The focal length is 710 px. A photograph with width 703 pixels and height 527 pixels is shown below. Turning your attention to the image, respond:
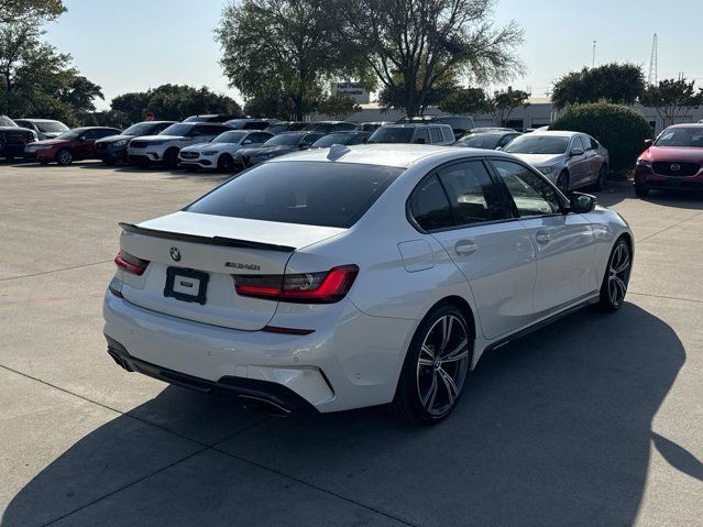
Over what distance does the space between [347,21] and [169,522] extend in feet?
111

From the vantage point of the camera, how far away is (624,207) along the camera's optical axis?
14.6 m

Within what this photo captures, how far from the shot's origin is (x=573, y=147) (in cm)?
1581

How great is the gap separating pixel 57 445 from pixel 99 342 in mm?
1744

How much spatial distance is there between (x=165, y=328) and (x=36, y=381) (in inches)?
62.1

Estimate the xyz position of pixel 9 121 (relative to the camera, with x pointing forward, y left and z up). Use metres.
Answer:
(29.40, 14.21, 5.89)

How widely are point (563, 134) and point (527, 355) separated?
39.0ft

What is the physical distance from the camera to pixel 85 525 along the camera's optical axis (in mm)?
3127

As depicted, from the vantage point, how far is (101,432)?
4025mm

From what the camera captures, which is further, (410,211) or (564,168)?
(564,168)

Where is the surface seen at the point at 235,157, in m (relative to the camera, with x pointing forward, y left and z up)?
(23.55, 3.84, 3.51)

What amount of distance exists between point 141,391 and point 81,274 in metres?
3.70

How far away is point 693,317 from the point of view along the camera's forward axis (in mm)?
6369

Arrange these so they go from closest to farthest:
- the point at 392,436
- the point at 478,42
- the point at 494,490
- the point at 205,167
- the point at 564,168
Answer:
the point at 494,490
the point at 392,436
the point at 564,168
the point at 205,167
the point at 478,42

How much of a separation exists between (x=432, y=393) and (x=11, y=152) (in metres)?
27.6

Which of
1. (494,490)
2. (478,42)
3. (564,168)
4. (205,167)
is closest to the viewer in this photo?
(494,490)

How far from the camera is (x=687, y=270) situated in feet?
27.4

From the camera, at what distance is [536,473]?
359 cm

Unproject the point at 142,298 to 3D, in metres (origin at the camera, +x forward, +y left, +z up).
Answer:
(3.94, 1.16, -0.20)

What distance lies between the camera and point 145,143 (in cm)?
2499

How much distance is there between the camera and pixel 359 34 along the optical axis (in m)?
34.5

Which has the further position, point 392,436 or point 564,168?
point 564,168

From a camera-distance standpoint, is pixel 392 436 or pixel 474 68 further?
pixel 474 68
